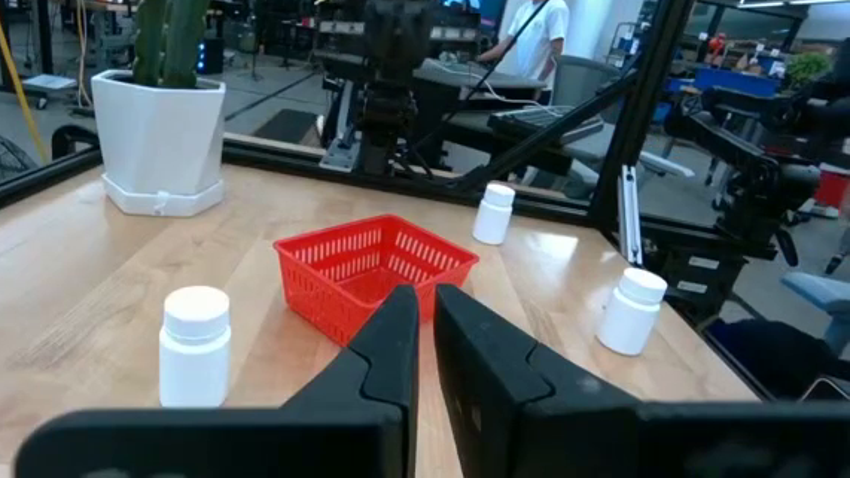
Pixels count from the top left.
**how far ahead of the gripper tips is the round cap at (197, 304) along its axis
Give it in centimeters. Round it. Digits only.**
15

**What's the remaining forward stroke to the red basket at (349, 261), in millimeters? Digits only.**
328

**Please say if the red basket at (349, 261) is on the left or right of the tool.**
left

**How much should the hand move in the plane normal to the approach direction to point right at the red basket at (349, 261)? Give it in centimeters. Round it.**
left by 4 and down by 15

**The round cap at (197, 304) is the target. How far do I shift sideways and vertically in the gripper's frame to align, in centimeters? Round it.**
left by 12 and down by 9

